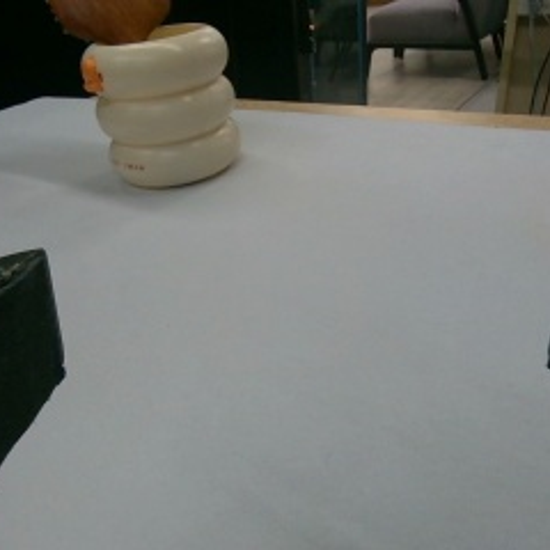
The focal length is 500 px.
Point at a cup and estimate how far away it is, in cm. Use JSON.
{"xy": [163, 106], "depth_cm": 33.5}
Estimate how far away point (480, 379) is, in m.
0.184
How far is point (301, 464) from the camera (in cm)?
16.4
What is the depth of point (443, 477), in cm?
15.3
